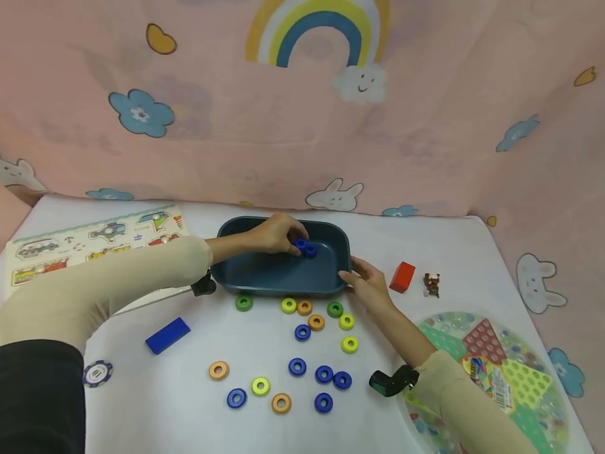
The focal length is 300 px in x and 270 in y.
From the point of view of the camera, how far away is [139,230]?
2.000 feet

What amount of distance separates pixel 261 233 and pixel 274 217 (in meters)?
0.06

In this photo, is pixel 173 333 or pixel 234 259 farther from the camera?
pixel 234 259

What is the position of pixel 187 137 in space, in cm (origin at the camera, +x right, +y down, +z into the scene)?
(-17.5, -15.2, 46.4)

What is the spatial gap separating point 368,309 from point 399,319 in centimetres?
4.8

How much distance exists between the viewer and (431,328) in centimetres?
53.9

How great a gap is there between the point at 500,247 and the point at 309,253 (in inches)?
17.85

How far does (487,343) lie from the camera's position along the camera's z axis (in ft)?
1.73

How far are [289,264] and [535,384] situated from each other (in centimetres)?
48.4

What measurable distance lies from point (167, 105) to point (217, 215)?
290 millimetres

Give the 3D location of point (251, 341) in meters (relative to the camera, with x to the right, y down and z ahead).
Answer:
(-0.084, 0.213, 0.502)

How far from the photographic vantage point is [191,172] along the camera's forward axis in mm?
545

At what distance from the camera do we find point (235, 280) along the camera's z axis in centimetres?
56.2

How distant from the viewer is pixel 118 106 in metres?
0.42

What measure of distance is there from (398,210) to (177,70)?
513 mm

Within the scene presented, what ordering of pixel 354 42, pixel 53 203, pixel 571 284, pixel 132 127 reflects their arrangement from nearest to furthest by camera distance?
1. pixel 354 42
2. pixel 132 127
3. pixel 571 284
4. pixel 53 203

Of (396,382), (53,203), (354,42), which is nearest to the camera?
(354,42)

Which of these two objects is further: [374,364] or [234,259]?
[234,259]

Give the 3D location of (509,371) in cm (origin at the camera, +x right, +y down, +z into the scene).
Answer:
(35.5, 27.6, 49.7)

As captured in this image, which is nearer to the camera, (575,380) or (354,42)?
(354,42)

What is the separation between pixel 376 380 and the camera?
0.42 meters

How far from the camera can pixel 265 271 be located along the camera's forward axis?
0.58 metres

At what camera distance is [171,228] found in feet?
2.04
